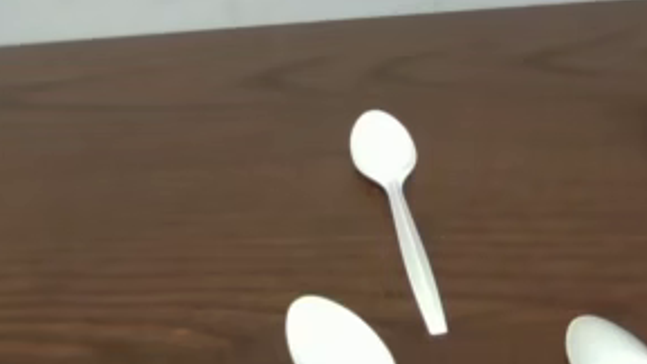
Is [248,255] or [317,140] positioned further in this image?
[317,140]

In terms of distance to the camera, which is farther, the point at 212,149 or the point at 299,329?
the point at 212,149

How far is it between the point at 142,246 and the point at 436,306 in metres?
0.16

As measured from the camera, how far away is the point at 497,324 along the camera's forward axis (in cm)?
32.7

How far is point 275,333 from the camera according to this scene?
33.1cm

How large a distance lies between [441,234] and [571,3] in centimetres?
31.0

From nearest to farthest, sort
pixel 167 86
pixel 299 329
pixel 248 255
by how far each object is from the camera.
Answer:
pixel 299 329, pixel 248 255, pixel 167 86

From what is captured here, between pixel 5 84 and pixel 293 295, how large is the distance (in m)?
0.33

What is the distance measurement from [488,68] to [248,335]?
0.938 ft

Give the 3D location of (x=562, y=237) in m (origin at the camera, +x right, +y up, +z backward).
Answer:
(0.120, -0.027, -0.371)

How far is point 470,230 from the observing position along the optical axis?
0.38 metres

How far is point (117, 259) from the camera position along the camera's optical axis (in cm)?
37.7

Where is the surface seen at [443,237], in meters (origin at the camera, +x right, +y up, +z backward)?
(0.061, -0.028, -0.377)

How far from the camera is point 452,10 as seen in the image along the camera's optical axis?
59.2 centimetres

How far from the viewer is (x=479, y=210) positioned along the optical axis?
39.2 centimetres

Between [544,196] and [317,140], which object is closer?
[544,196]

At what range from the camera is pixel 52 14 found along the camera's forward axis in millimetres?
586

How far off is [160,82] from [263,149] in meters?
0.13

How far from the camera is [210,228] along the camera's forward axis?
393 millimetres

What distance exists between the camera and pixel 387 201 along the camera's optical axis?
15.88 inches

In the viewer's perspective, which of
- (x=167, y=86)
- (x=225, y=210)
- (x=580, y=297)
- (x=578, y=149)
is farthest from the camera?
(x=167, y=86)

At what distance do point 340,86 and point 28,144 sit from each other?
0.21 metres

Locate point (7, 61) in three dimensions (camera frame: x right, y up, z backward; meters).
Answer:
(-0.256, 0.098, -0.582)
